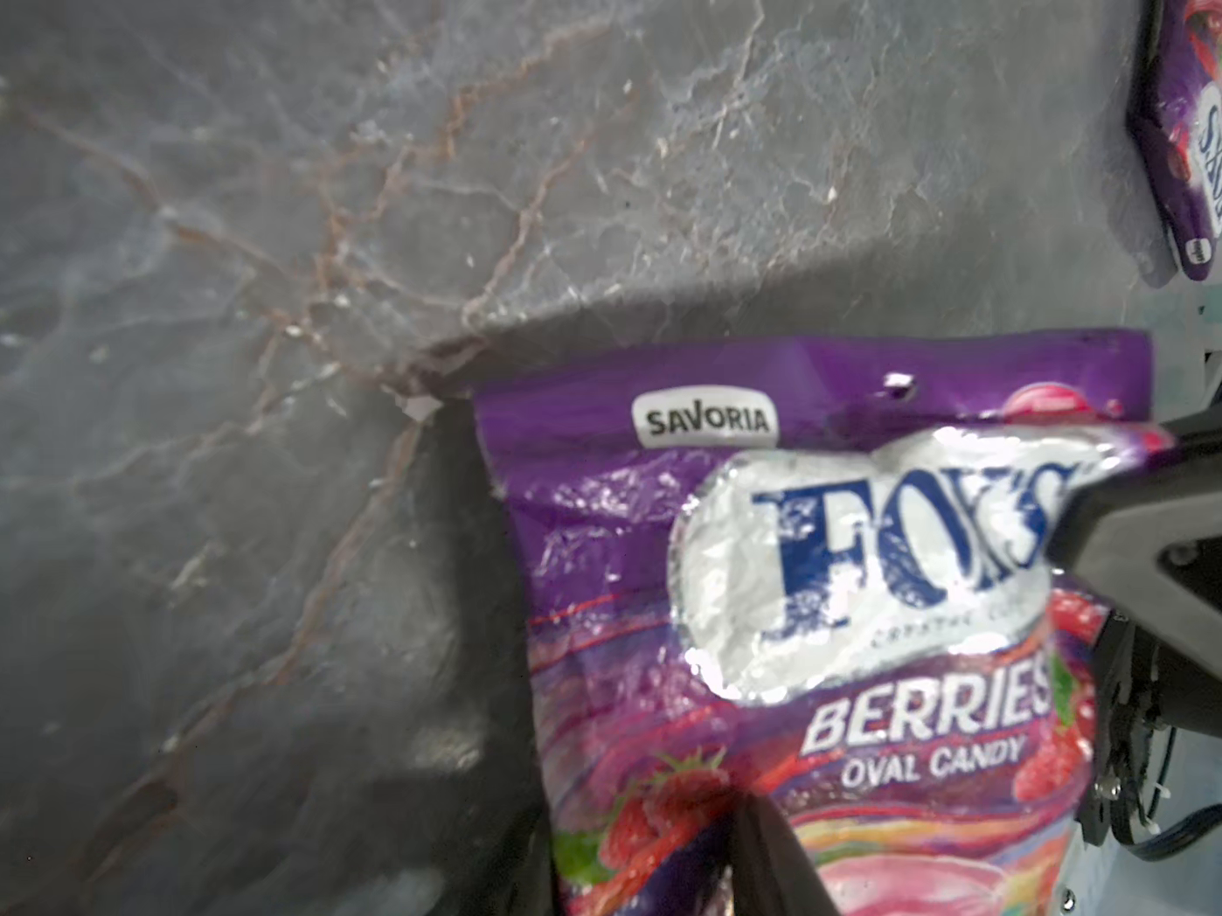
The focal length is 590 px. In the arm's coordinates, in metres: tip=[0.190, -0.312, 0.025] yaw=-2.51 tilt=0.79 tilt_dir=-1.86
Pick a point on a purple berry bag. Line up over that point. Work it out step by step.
Purple berry bag: at (809, 631)
Where the gripper would land: (634, 839)
Error right in the picture ≈ 0.012 m
Error up in the picture ≈ 0.035 m
Picture right, in the arm's axes = (cos(yaw), sin(yaw)) = (cos(-2.51), sin(-2.51)) = (-0.807, -0.590)
Picture up, in the arm's axes = (-sin(yaw), cos(yaw)) = (0.590, -0.807)
Move = error right · picture right + error up · picture up = 0.012 · (-0.807, -0.590) + 0.035 · (0.590, -0.807) = (0.011, -0.035) m
New position = tip + move = (0.190, -0.312) + (0.011, -0.035) = (0.201, -0.347) m
Distance to move = √(0.011² + (-0.035)²) = 0.037 m
Lined up to begin with (within 0.02 m)? 0.037 ≥ 0.02, so no
